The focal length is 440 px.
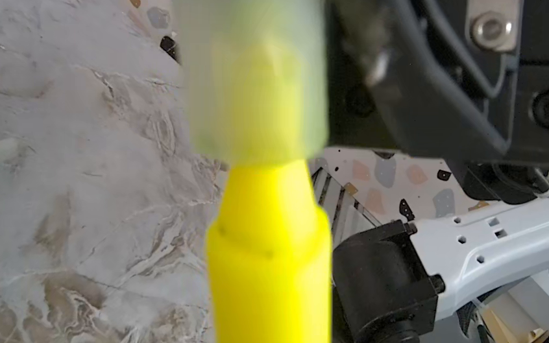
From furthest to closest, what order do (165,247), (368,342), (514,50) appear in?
(165,247), (368,342), (514,50)

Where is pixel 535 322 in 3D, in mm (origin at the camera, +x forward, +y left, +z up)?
(701, -409, -217)

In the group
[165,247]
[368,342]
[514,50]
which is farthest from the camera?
[165,247]

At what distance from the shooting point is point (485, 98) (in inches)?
3.25

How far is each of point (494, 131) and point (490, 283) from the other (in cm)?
31.5

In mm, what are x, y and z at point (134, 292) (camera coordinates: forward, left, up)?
(362, 110, -87)

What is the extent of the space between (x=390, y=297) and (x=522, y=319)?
1.618 feet

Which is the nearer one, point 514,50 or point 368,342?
point 514,50

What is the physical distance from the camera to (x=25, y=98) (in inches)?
15.90

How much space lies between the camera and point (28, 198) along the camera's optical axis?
0.349 metres

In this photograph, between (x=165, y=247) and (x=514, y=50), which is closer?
(x=514, y=50)

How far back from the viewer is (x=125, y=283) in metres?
0.361

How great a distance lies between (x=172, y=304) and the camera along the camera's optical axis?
1.238 feet

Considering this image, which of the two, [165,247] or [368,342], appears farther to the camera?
[165,247]

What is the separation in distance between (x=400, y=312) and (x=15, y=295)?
0.269m

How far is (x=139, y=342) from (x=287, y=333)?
31.9 centimetres

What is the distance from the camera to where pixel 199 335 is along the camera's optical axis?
0.377 m

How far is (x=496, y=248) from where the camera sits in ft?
1.153

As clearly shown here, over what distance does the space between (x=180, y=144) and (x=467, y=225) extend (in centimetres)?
31.4

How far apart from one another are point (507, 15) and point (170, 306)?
1.129ft

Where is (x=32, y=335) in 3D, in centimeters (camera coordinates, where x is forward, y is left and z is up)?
(29.6, 15.3, -9.6)

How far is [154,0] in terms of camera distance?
0.664 meters

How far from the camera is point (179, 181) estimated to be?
471mm
